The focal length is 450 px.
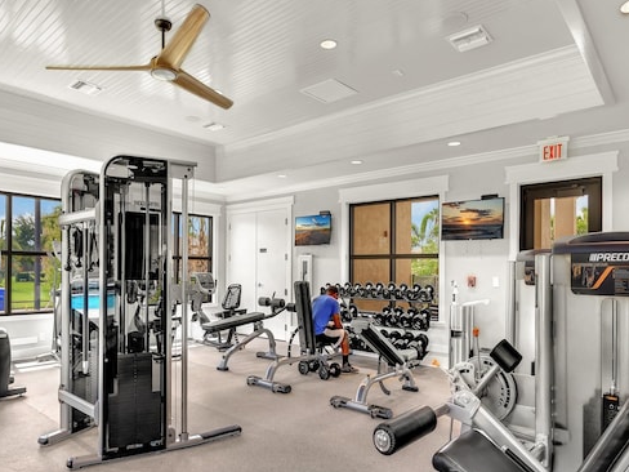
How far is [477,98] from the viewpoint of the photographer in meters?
4.55

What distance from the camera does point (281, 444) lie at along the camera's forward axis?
10.8 ft

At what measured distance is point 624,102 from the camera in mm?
3983

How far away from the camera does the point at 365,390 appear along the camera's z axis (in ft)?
13.6

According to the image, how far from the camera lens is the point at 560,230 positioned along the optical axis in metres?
5.33

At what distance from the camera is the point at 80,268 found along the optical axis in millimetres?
3507

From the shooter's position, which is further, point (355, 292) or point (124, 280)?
point (355, 292)

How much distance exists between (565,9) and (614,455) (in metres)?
2.27

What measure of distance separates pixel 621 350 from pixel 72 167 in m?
6.58

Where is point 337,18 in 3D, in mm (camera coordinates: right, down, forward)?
(171, -1630, 3505)

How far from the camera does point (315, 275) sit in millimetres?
7515

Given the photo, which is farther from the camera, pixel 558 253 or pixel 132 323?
pixel 132 323

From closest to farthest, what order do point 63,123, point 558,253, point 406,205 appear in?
point 558,253, point 63,123, point 406,205

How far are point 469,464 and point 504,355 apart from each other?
0.86 metres

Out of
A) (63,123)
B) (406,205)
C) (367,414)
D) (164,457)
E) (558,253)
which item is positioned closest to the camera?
(558,253)

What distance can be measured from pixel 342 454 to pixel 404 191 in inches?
164

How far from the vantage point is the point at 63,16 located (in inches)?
138

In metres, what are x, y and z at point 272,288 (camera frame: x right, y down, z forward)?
(-0.75, 0.95, 8.12)

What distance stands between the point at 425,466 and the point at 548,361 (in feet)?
4.34

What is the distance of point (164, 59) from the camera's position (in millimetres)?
3120

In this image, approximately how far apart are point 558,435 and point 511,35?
3015 millimetres

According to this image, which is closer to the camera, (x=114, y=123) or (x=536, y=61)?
(x=536, y=61)

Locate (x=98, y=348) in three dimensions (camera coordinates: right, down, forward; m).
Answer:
(-1.48, 0.78, 3.09)
